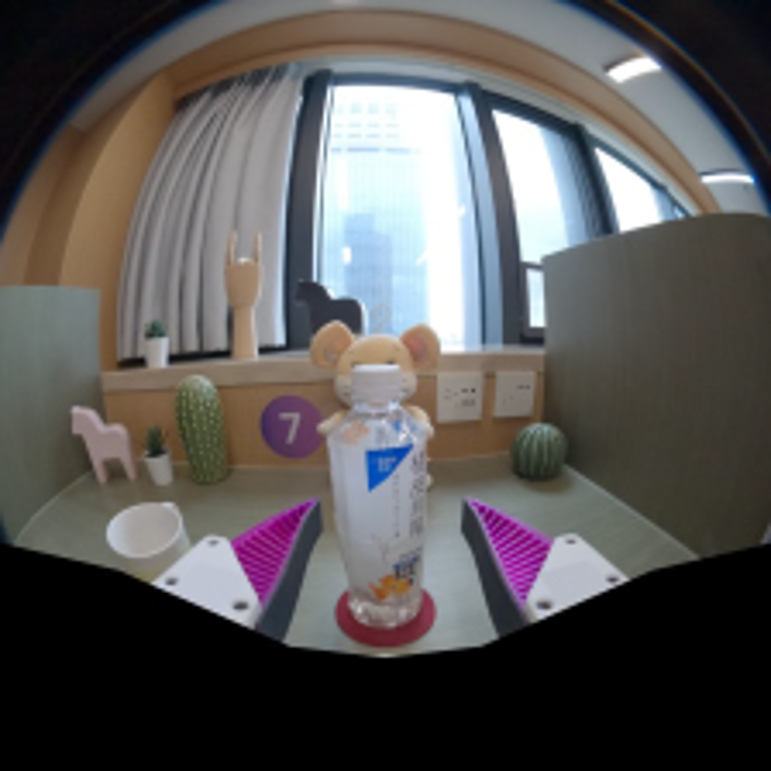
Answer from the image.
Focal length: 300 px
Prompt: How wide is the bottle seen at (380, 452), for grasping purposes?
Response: 54 millimetres

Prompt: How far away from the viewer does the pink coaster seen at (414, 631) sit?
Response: 184 millimetres

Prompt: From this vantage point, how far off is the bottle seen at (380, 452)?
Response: 158 millimetres

